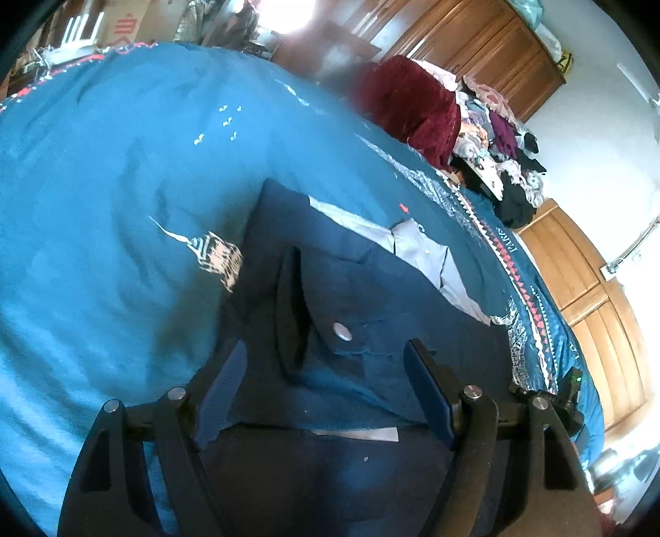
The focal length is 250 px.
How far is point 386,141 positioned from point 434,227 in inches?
19.50

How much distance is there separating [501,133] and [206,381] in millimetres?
1923

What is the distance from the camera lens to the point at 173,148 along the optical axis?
0.166 m

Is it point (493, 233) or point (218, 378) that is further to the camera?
point (493, 233)

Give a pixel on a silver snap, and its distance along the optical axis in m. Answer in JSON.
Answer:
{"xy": [342, 331], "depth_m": 0.171}

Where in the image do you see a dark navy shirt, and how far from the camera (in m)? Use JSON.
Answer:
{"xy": [371, 289], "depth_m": 0.223}

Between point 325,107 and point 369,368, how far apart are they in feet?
2.187

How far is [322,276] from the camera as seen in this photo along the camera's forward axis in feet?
0.638

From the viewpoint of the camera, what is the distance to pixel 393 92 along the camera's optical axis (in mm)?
1063

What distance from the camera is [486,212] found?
1.150 meters

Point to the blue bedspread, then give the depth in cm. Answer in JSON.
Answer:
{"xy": [123, 186], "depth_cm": 12.0}

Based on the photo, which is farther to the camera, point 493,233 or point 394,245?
point 493,233

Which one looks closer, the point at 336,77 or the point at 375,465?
the point at 375,465

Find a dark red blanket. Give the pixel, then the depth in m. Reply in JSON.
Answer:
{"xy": [412, 108], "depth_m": 1.097}

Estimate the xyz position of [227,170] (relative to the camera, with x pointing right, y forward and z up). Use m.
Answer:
(-0.090, 0.200, 0.094)

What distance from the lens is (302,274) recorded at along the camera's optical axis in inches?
7.24

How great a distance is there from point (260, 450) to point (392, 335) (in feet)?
0.449

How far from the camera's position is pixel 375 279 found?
238 mm

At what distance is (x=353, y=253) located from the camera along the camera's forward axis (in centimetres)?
24.6

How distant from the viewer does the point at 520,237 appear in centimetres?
124.6

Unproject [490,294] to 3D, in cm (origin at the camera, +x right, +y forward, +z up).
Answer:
(36.3, 47.9, -4.2)
